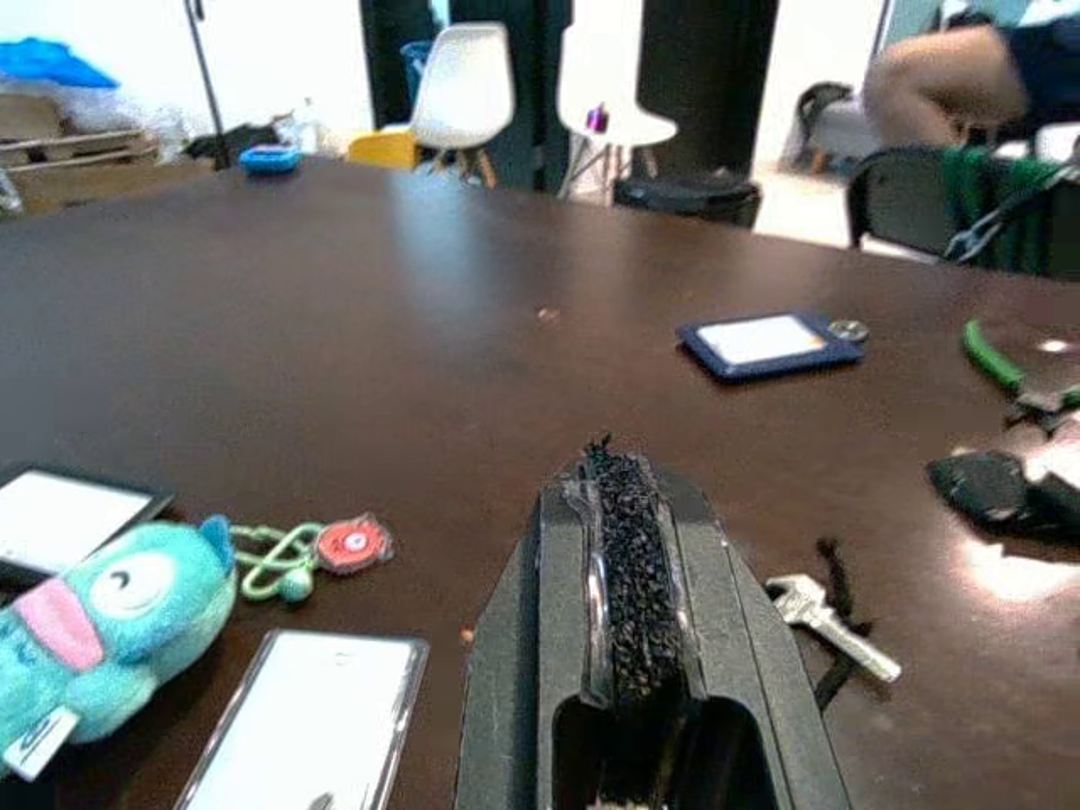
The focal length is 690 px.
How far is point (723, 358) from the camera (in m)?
0.41
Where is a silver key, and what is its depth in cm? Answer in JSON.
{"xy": [800, 603], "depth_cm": 24.3}
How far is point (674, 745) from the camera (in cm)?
6.8
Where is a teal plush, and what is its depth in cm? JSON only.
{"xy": [110, 628], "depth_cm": 18.8}
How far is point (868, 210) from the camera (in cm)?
97.7
